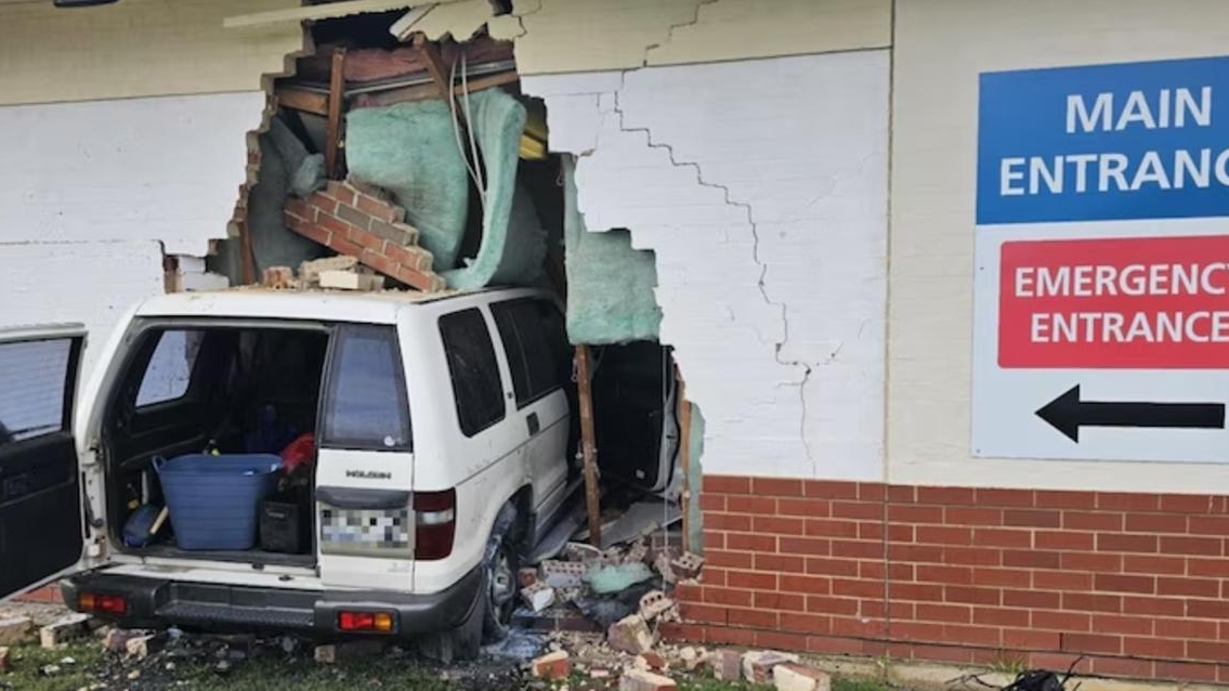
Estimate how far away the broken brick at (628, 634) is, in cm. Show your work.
Edges: (606, 637), (654, 637)
True span ~ 24.5 cm
Span in the image = 654 - 606 = 48 px
Focal length ~ 860 px
Distance from the camera = focal length * true span / span in the image = 860 * 24.5 / 48 = 439.0 cm
